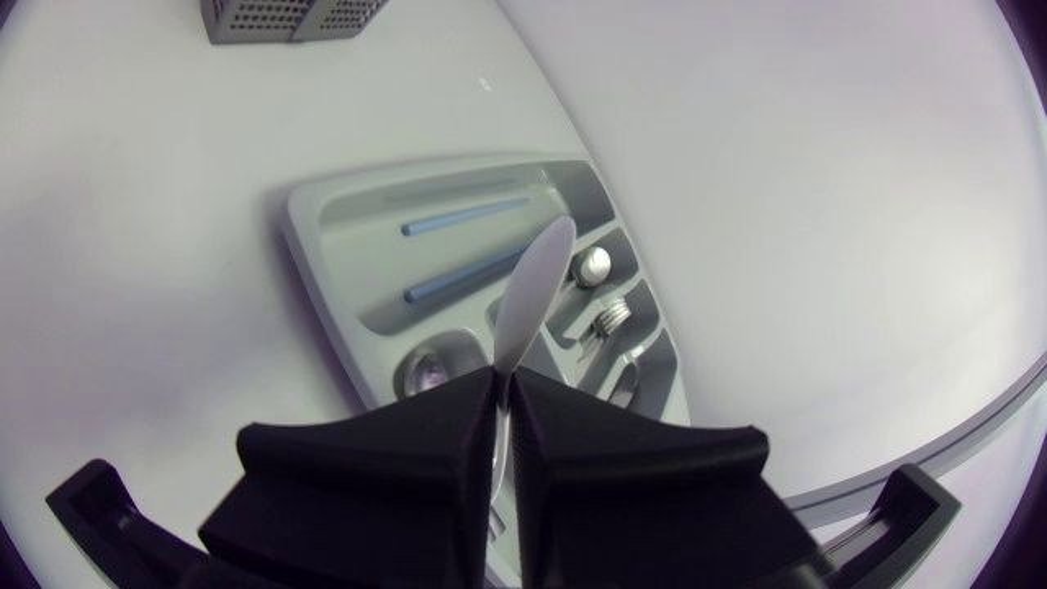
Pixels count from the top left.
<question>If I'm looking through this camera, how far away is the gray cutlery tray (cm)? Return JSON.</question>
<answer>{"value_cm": 22.2}</answer>
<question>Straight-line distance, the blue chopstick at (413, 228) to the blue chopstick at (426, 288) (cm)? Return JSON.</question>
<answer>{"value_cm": 4.2}</answer>
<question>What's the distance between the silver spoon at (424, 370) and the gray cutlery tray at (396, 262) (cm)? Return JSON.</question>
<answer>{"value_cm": 7.2}</answer>
